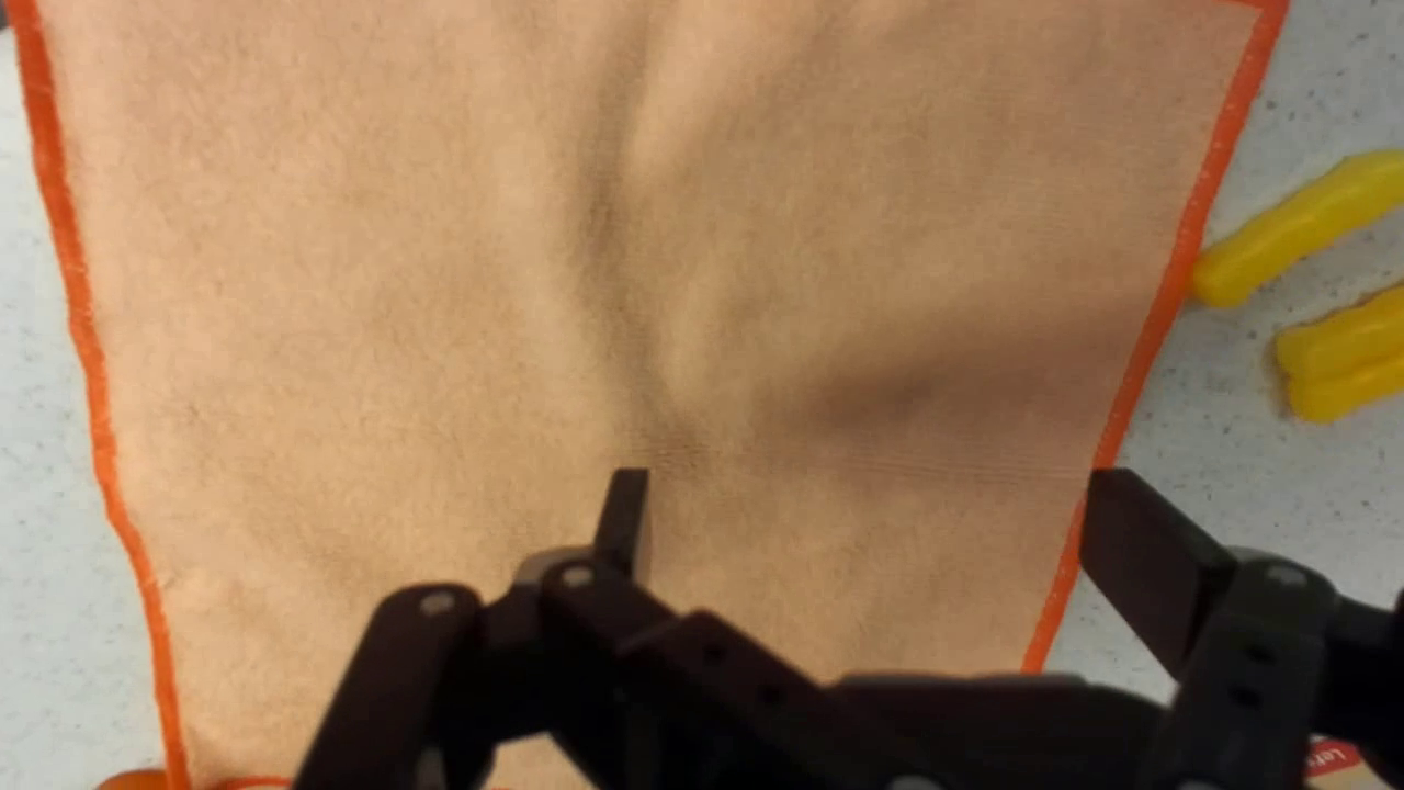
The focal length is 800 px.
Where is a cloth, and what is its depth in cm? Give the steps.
Location: (363, 329)
Edge pixels: (105, 393), (1118, 393)
Span in pixels = 1118 - 105 = 1013 px
Real span ≈ 26.7 cm
Distance from the camera = focal length × real span / span in pixels = 800 × 26.7 / 1013 = 21.1 cm
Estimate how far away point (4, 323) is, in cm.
20.0
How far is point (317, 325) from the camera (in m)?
0.202
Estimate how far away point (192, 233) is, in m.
0.192
